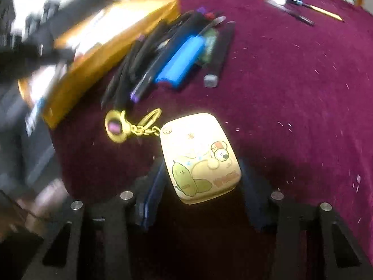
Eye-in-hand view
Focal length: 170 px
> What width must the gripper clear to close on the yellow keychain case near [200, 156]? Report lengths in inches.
Roughly 1.7 in.
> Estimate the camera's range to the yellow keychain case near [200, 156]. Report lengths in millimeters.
Roughly 105 mm.
